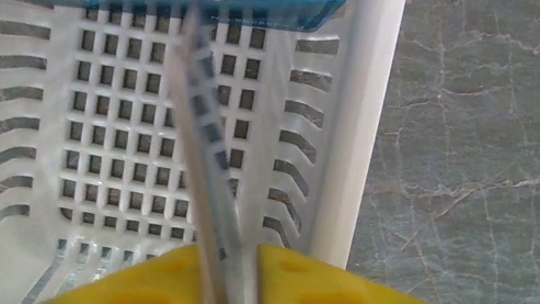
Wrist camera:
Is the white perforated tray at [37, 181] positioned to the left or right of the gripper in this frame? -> Left, judging by the image.
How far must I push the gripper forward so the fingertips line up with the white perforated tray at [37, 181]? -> 0.044 m from the fingertips.
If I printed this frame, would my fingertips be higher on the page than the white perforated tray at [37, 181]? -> No.
